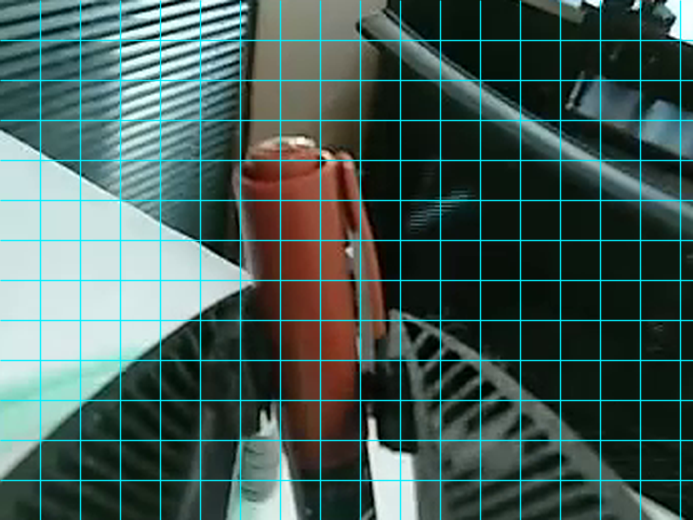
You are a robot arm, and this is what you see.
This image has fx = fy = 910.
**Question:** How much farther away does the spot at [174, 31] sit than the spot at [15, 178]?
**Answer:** 59.3 centimeters

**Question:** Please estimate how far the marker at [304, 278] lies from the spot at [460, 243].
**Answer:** 69.0 centimeters

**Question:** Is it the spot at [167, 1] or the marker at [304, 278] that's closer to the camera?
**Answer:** the marker at [304, 278]

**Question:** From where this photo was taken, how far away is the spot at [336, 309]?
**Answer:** 13.1 centimeters

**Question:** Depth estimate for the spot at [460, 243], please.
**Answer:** 80.9 centimeters

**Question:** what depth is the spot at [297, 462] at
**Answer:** 14.2 centimeters

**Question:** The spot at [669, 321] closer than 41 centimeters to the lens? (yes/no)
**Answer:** no

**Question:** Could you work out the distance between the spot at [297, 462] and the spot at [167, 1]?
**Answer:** 119.0 centimeters

